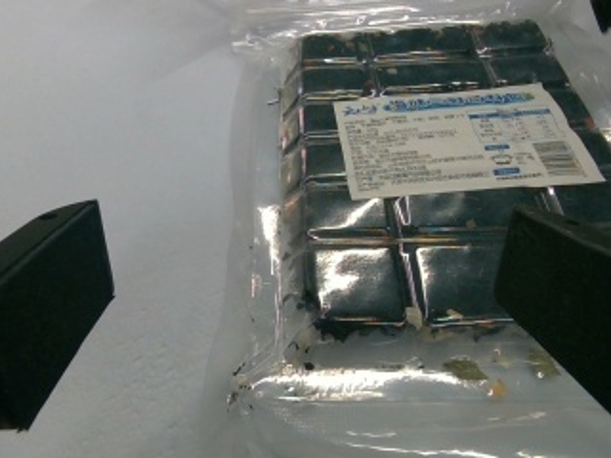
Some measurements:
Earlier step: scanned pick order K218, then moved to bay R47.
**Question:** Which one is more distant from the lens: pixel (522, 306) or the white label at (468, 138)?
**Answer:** Looks like the white label at (468, 138).

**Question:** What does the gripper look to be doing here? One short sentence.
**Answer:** The open gripper appears to be lining up to pick up a sealed food package.

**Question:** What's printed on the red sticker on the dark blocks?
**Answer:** The sticker is white, not red.

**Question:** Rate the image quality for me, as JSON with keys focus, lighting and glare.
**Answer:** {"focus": "slightly soft", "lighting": "adequate", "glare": "bright reflections on the plastic"}

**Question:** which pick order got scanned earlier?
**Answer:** K218

